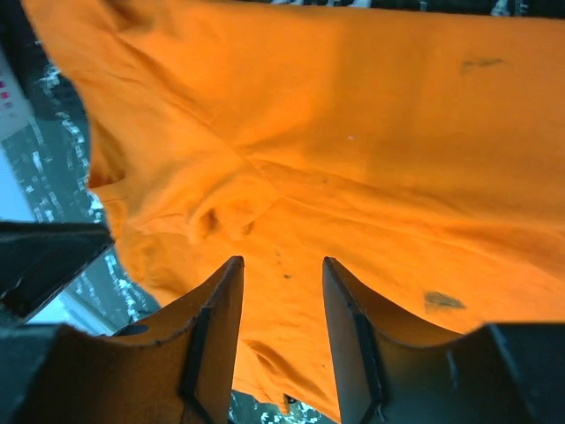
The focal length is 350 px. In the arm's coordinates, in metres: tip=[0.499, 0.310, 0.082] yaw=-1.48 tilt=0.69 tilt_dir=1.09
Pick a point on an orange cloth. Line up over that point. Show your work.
Orange cloth: at (385, 141)
Spot straight below the gripper: (343, 206)
Error right in the picture ≈ 0.019 m
Error up in the picture ≈ 0.040 m
Picture right, in the arm's axes = (cos(yaw), sin(yaw)) = (cos(-1.48), sin(-1.48)) = (0.091, -0.996)
Picture up, in the arm's axes = (-sin(yaw), cos(yaw)) = (0.996, 0.091)
Move = error right · picture right + error up · picture up = 0.019 · (0.091, -0.996) + 0.040 · (0.996, 0.091) = (0.042, -0.015) m
Goal = tip + move = (0.499, 0.310) + (0.042, -0.015) = (0.541, 0.295) m
Length of the move = √(0.042² + (-0.015)²) = 0.045 m
Lined up before moving (within 0.02 m)? 0.045 ≥ 0.02, so no
